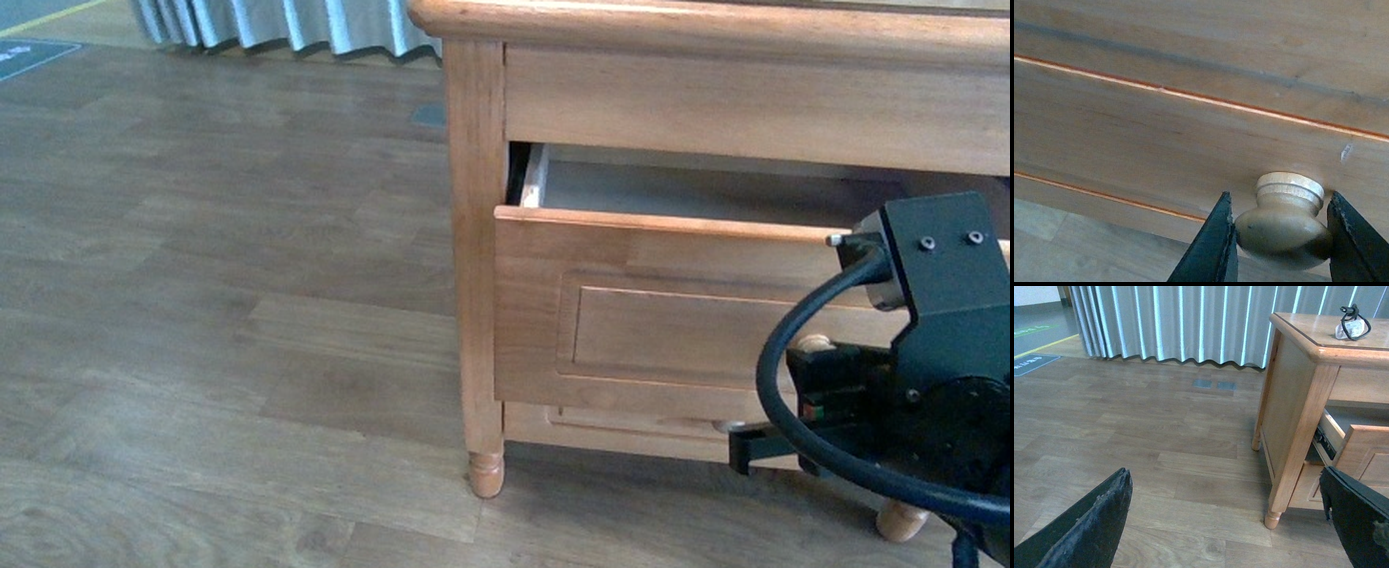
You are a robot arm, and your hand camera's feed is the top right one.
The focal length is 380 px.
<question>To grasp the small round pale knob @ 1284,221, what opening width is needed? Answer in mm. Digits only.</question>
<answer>18</answer>
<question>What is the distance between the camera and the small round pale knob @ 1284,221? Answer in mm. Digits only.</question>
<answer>84</answer>
